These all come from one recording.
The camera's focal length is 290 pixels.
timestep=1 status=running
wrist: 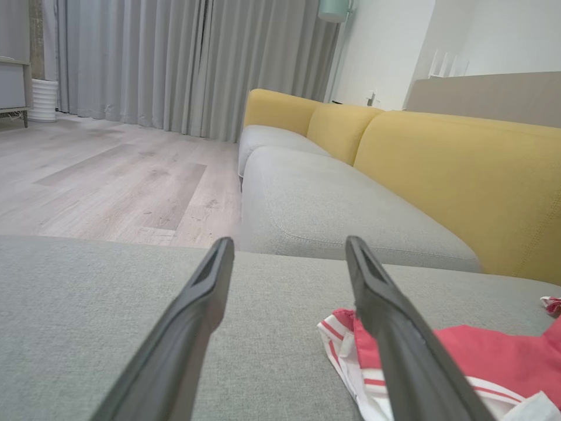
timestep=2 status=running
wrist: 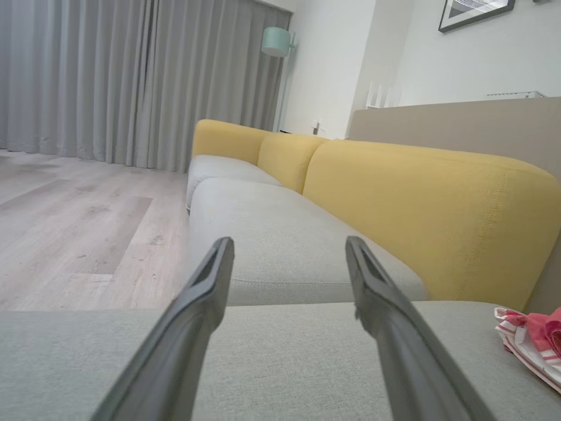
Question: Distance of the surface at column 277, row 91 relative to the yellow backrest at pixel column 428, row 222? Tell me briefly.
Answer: Roughly 3.219 m.

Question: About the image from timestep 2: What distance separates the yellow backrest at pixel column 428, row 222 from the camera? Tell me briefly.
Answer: The depth is 0.786 m.

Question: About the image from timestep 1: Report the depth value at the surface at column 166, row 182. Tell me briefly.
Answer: Approximately 1.732 m.

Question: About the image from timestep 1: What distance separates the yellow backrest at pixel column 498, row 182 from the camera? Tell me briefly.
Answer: Roughly 0.730 m from the viewpoint.

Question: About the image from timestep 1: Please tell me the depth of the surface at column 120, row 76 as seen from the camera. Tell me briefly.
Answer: Roughly 3.210 m from the viewpoint.

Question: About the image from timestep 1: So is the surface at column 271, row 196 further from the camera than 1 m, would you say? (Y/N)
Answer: N.

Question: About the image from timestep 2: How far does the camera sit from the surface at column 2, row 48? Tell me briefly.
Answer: That's 2.720 m.

